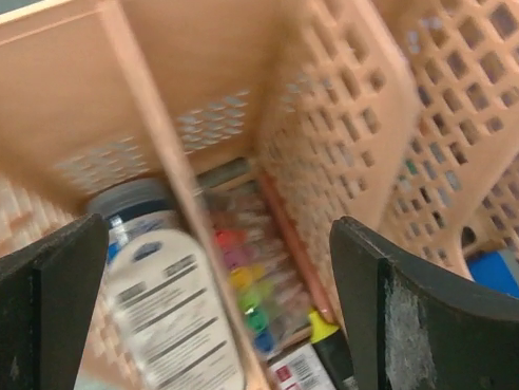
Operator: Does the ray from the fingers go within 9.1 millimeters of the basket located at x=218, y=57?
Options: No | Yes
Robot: No
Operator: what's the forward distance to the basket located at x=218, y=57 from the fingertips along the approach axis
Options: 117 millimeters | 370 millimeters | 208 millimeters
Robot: 117 millimeters
